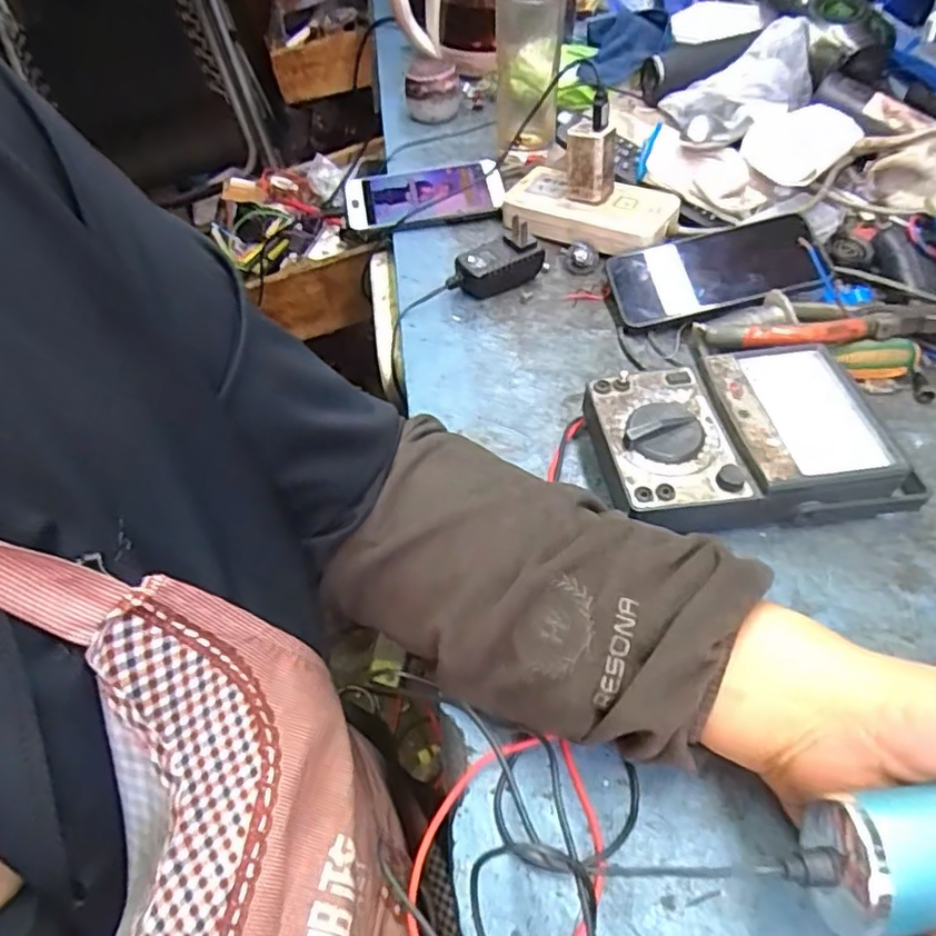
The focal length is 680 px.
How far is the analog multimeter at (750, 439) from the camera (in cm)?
42.8
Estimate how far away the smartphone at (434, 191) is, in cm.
65.7
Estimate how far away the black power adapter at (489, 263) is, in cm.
57.1
